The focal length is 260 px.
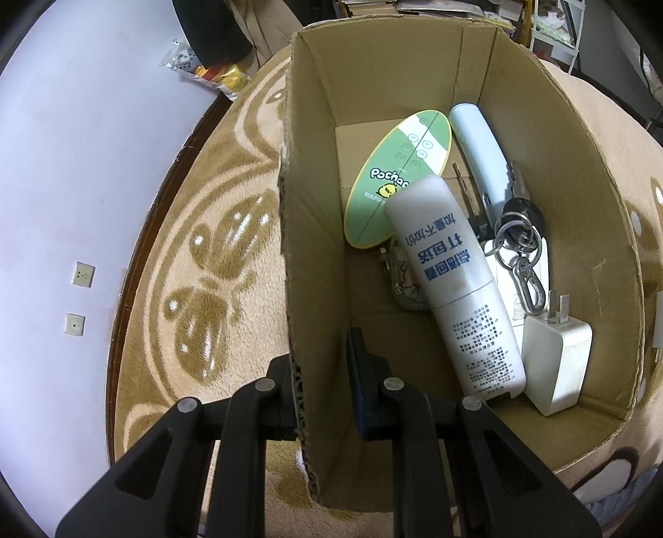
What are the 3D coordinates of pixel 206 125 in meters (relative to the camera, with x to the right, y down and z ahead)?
(-0.543, -0.653, 0.921)

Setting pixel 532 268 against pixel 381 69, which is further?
pixel 381 69

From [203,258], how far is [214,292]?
0.04 m

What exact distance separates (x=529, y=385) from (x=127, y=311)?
121.3 cm

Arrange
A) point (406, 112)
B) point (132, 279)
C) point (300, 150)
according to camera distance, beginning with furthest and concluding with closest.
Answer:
point (132, 279), point (406, 112), point (300, 150)

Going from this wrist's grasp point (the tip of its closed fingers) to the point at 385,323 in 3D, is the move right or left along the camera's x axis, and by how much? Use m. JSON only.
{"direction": "right", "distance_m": 0.039}

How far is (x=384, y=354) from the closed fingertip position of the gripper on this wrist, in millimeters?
53

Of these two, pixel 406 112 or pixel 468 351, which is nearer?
pixel 468 351

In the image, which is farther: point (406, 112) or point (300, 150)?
point (406, 112)

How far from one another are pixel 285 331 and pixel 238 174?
179mm

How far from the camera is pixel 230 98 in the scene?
0.86m

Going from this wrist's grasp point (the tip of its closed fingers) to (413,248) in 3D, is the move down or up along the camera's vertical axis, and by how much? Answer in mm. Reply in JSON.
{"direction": "up", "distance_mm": 46}

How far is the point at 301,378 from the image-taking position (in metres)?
0.07

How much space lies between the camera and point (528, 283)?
4.56 inches

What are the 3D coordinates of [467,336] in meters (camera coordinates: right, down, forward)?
(0.073, 0.034, 0.115)

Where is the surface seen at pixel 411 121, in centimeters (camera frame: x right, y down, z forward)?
(6.7, -11.9, 17.1)

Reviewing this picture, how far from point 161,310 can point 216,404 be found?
234 mm

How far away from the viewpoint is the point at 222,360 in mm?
204

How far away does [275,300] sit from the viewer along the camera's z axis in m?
0.20

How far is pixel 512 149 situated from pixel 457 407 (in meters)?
0.17

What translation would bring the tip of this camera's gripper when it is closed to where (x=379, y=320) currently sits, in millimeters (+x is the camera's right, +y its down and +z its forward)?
(35, -1, 37)

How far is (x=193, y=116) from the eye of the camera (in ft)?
2.80

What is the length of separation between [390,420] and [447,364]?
103 millimetres

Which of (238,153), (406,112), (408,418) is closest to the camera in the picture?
(408,418)

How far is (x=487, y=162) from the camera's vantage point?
0.14 meters

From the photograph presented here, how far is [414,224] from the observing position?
0.416 feet

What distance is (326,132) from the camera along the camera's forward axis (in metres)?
0.16
